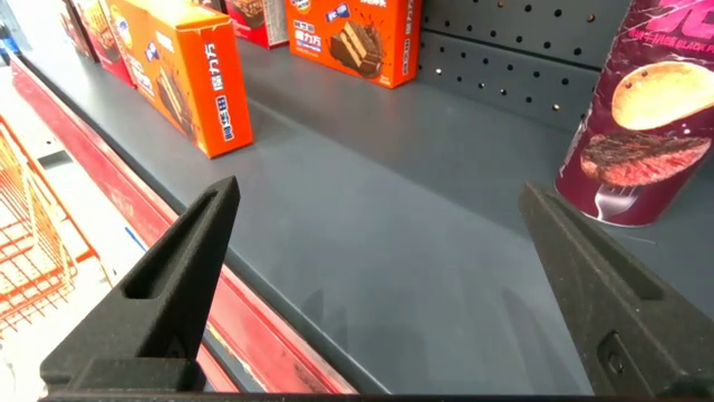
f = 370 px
How far from the camera would you say the perforated back panel at (x=503, y=67) is, in metres?
0.388

Where in the image do you see a shelf, and how far from the camera (in metres)?
(x=401, y=247), 0.226 m

At which pixel can you see the purple can, and how far away, in metres?
(x=642, y=123), 0.210 m

If I'm looking through this camera, how far away is the spot at (x=338, y=193), in metres?
0.267

